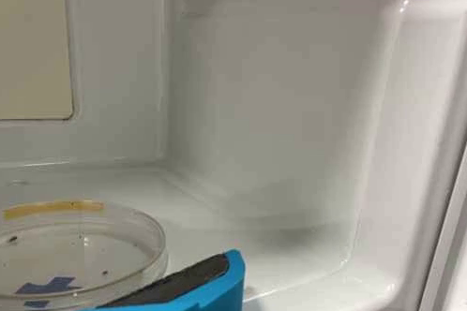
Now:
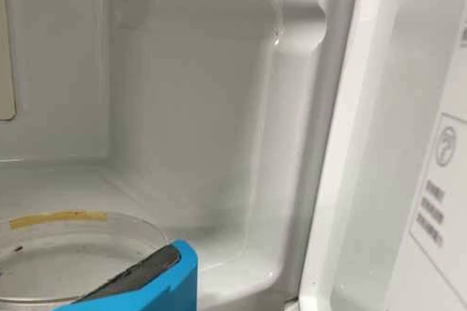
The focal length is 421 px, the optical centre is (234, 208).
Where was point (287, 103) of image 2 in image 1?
[419, 79]
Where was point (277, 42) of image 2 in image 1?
[405, 6]
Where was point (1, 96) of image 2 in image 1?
[59, 92]
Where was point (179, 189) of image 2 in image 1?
[256, 191]
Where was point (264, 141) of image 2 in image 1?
[382, 128]
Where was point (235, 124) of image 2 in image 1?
[339, 110]
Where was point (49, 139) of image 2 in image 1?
[106, 139]
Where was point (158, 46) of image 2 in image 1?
[233, 31]
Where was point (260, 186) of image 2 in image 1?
[373, 183]
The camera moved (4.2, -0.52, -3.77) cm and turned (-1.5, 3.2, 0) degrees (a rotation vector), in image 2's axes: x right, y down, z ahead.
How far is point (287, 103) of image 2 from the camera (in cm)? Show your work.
In image 1: (419, 79)
Lens distortion: small
Corrected for the turn = (419, 79) rotated by (1.5, -3.2, 0) degrees = (393, 70)
Parallax in x = 393 - 287 = 106 px
Pixels from centre = 393 - 234 = 159 px
Depth = (focal length × move right - pixels from centre × move ahead) / parallax = (421 × 4.2 - 159 × (-3.77)) / 106 = (1768.2 - (-599.43)) / 106 = 2367.63 / 106 = 22.3 cm
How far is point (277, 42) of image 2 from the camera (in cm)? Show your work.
In image 1: (405, 6)
Lens distortion: small
Corrected for the turn = (405, 6) rotated by (1.5, -3.2, 0) degrees = (380, -3)
Parallax in x = 380 - 277 = 103 px
Pixels from centre = 380 - 234 = 146 px
Depth = (focal length × move right - pixels from centre × move ahead) / parallax = (421 × 4.2 - 146 × (-3.77)) / 103 = (1768.2 - (-550.42)) / 103 = 2318.62 / 103 = 22.5 cm
